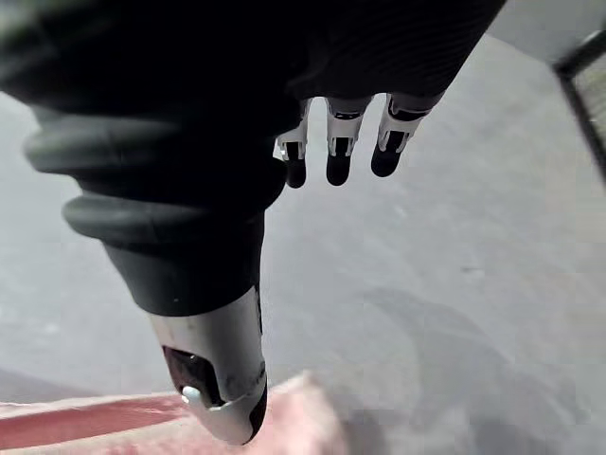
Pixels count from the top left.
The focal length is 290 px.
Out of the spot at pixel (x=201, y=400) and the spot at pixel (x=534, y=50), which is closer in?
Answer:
spot at pixel (x=201, y=400)
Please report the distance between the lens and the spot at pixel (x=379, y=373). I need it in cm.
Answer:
29
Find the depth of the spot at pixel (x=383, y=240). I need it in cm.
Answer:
36
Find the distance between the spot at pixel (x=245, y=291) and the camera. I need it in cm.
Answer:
7
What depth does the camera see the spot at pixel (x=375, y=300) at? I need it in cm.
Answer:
32
